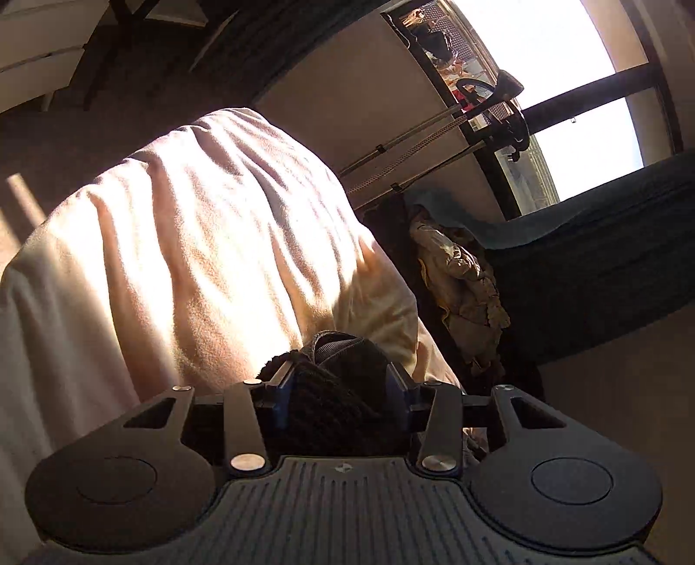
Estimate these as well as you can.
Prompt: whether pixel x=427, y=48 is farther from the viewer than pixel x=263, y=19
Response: yes

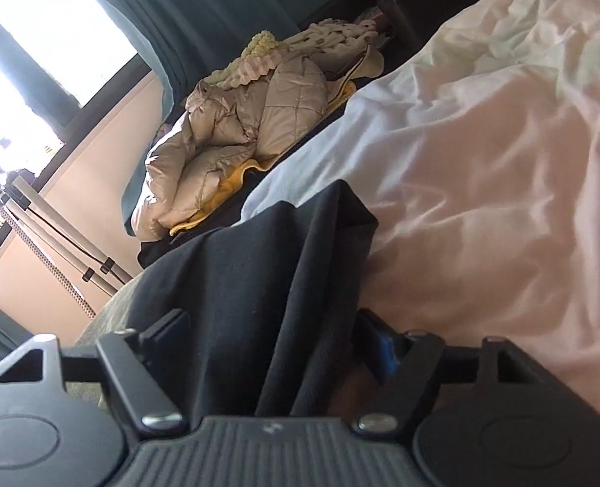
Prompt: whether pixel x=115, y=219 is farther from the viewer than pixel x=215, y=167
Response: yes

